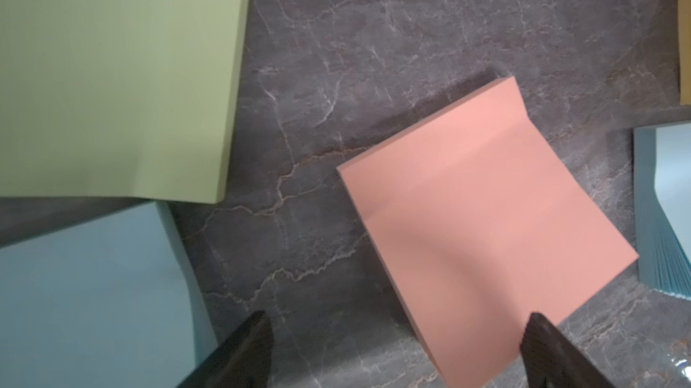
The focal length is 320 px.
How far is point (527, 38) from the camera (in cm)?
13.9
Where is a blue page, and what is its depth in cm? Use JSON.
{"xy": [72, 329], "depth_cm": 8.2}
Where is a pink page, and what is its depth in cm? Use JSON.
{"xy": [497, 243], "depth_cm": 10.4}
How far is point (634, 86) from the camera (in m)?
0.160
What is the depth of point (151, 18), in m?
0.087
